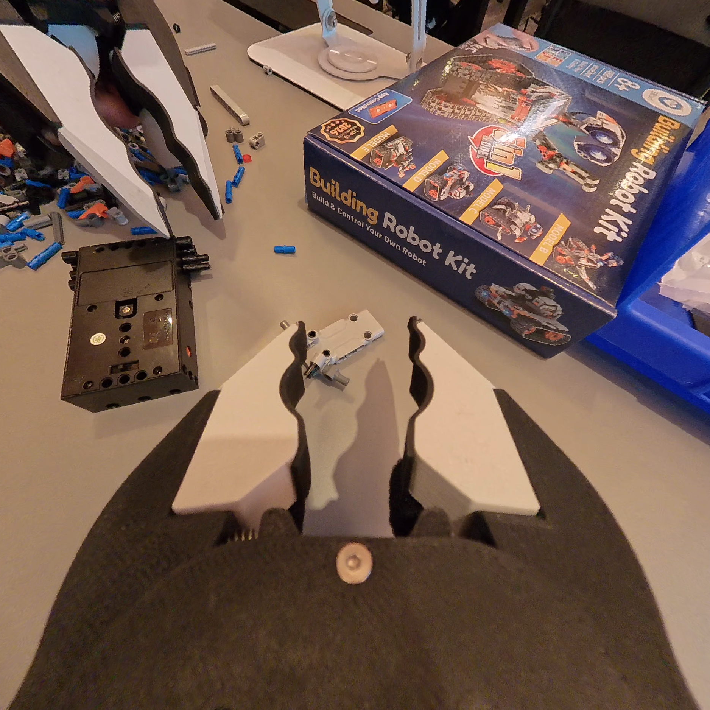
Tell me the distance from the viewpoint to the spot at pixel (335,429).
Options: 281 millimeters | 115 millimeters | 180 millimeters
180 millimeters
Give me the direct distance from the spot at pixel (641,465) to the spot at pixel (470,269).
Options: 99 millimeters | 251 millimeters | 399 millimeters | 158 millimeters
158 millimeters
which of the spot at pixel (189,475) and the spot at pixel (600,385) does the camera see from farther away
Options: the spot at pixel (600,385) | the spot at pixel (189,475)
the spot at pixel (600,385)
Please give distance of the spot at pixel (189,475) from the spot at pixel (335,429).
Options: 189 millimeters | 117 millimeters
117 millimeters
